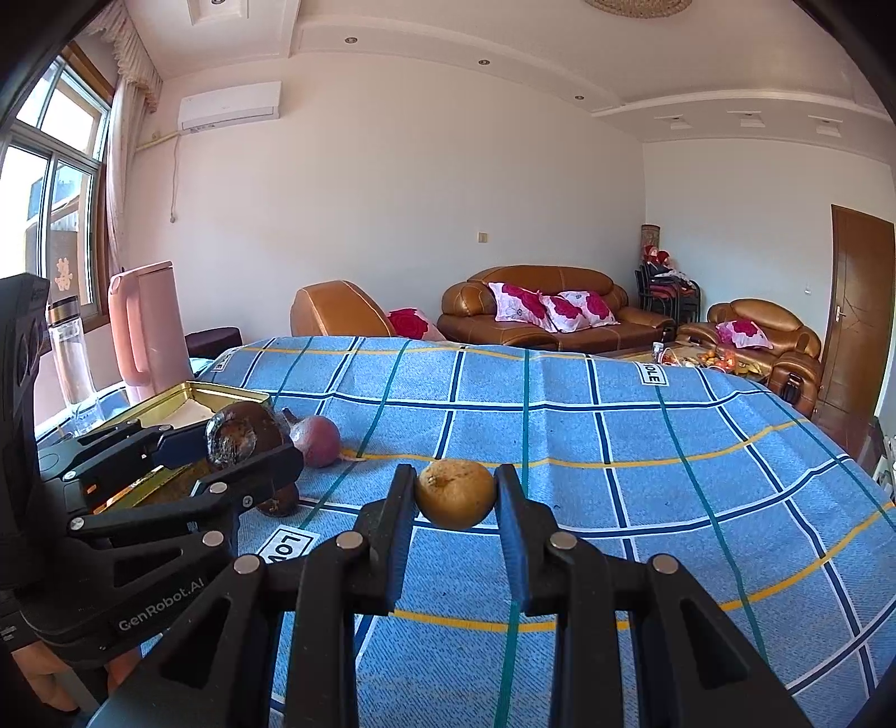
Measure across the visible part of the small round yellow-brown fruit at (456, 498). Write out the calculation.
Physical size ≈ 2.3 cm
Opposite edges: (456, 459), (456, 530)
Size in the image = 530 − 459 = 71 px
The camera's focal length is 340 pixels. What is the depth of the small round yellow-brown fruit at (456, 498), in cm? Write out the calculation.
Depth = focal length × physical size / size in the image = 340 × 2.3 / 71 = 11.0 cm
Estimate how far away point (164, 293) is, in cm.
38.4
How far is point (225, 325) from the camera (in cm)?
212.2
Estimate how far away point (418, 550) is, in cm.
20.7
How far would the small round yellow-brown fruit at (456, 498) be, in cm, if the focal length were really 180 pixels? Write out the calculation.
Depth = focal length × physical size / size in the image = 180 × 2.3 / 71 = 5.8 cm
